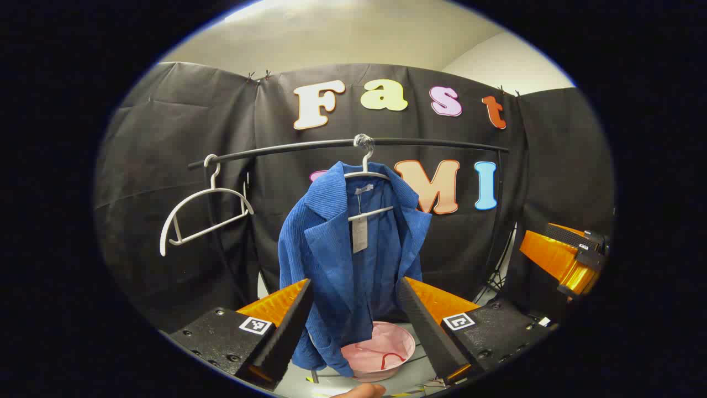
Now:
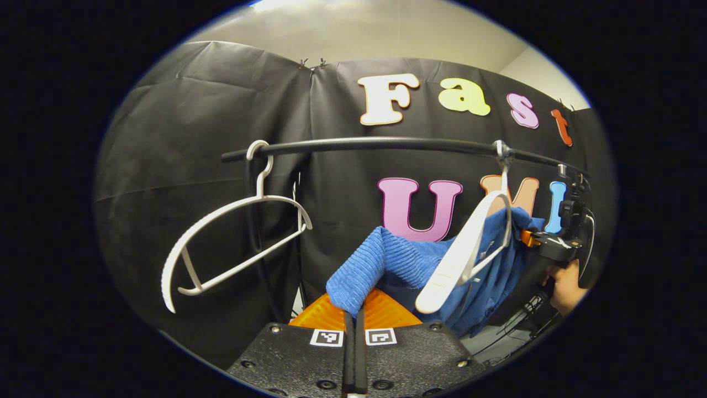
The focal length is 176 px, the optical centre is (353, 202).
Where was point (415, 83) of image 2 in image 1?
[341, 88]
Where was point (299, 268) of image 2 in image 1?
[256, 256]
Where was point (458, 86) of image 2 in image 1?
[380, 86]
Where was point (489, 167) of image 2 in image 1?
[404, 154]
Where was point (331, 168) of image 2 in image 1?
[272, 167]
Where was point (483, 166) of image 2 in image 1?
[399, 154]
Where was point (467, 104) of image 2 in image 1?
[385, 102]
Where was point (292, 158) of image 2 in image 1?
[240, 162]
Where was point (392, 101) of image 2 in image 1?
[320, 107]
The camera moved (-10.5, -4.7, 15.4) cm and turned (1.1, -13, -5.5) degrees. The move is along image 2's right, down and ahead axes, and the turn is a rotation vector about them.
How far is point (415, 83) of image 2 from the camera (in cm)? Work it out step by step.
In image 1: (341, 88)
Lens distortion: too large to triangulate
Estimated depth ≈ 58.5 cm
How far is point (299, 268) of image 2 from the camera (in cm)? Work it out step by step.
In image 1: (256, 256)
Lens distortion: too large to triangulate
Estimated depth ≈ 75.5 cm
